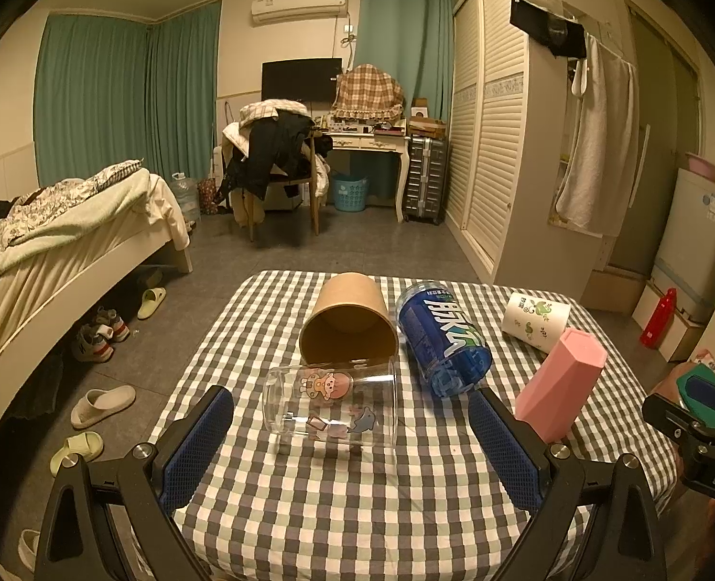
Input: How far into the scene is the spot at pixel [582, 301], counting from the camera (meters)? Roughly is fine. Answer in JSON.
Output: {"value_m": 1.4}
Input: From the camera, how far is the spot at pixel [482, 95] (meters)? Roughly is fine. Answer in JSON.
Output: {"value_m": 1.5}
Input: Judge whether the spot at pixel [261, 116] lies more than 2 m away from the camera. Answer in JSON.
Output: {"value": false}
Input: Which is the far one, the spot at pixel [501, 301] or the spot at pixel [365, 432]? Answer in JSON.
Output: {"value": "spot at pixel [501, 301]"}
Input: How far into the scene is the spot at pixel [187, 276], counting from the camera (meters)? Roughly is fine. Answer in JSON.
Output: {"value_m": 1.5}
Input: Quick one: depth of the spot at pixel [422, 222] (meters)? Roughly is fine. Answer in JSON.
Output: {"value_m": 2.4}
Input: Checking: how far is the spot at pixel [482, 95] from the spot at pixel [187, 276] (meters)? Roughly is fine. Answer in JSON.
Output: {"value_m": 2.2}
